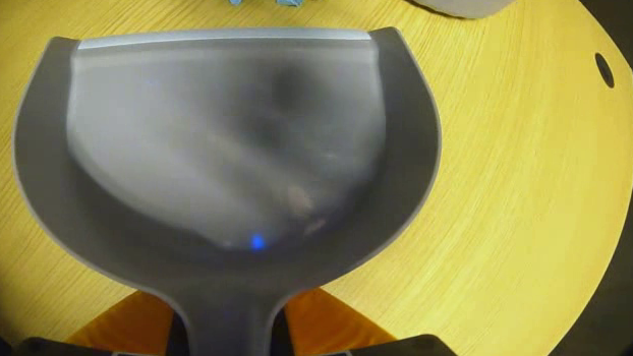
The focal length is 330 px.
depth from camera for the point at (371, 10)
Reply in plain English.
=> The depth of the point at (371, 10) is 0.210 m.
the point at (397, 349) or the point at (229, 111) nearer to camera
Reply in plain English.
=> Looking at the point at (397, 349) and the point at (229, 111), the camera sits closer to the point at (397, 349).
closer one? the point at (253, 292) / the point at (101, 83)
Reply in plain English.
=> Between the point at (253, 292) and the point at (101, 83), the one more in the foreground is the point at (253, 292).
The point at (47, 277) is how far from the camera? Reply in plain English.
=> The camera sees the point at (47, 277) at a depth of 0.143 m.
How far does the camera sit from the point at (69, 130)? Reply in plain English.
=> The estimated depth of the point at (69, 130) from the camera is 0.134 m.
